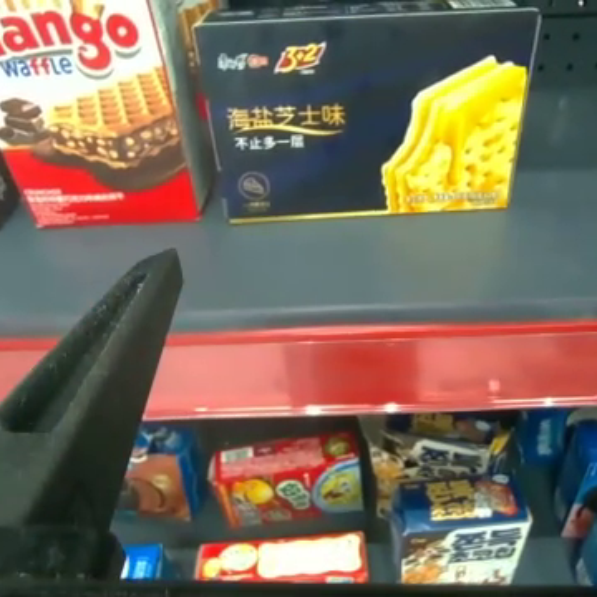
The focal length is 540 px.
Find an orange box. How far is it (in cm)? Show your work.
Location: (284, 480)
Endpoints: (212, 489), (358, 470)
Size in the image = sqrt((358 - 212)^2 + (489 - 470)^2) = 147 px
True size: about 14.0 cm
Distance = focal length * true size / size in the image = 540 * 14.0 / 147 = 51.4 cm
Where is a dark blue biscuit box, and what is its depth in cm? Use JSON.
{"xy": [460, 521], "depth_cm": 39.9}
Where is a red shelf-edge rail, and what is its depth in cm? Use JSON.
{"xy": [339, 370], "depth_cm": 22.6}
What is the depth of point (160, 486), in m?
0.53
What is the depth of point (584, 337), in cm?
22.7
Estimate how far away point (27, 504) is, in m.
0.07
